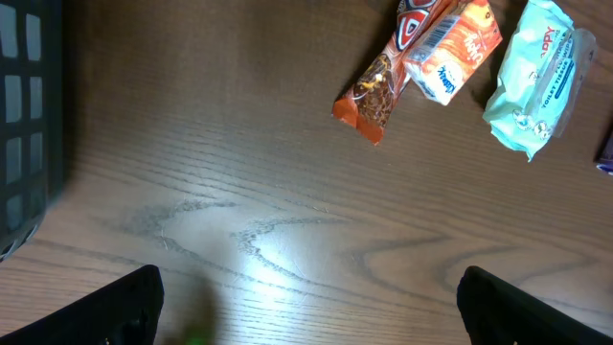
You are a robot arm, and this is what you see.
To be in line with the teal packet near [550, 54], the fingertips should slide 8 inches to the right.
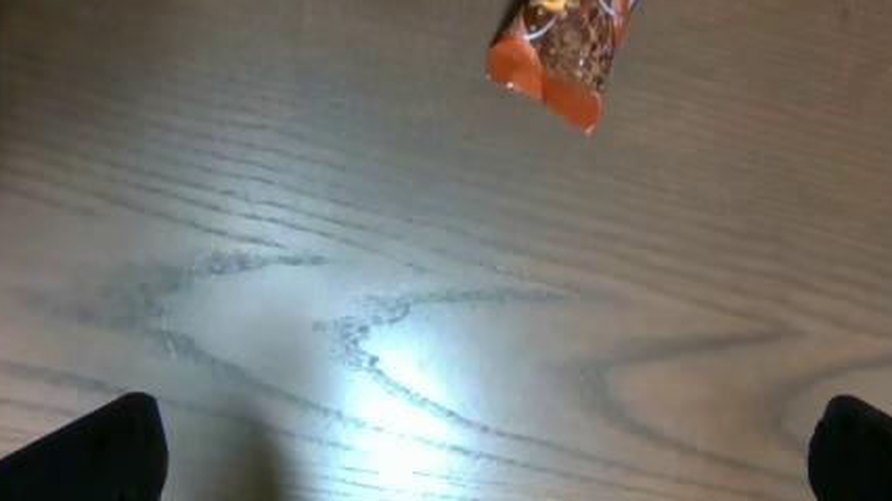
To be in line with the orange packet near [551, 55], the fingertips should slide 1 inch to the right.
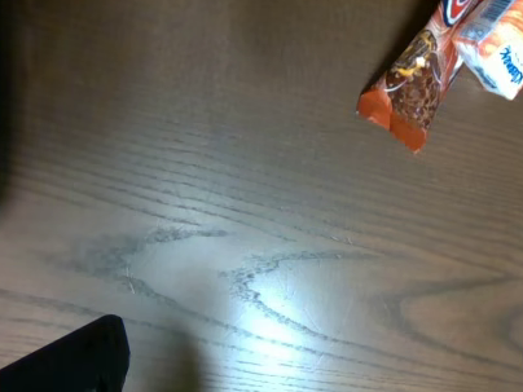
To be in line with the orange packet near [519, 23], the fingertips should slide 4 inches to the right.
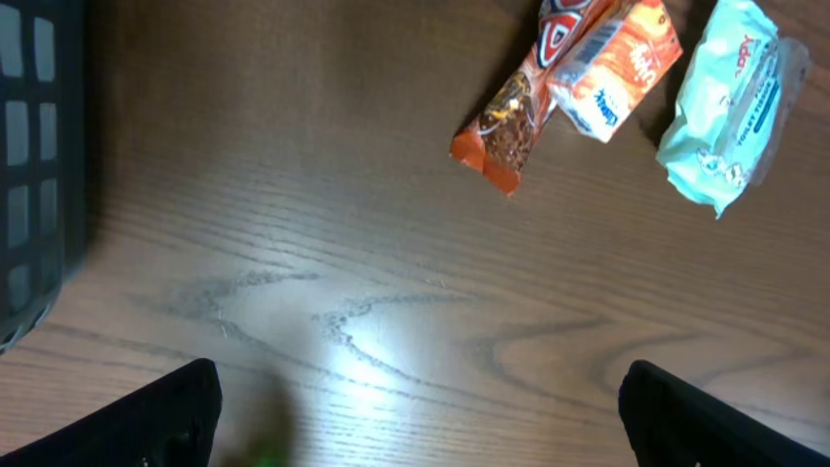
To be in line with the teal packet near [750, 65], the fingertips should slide 8 inches to the right.
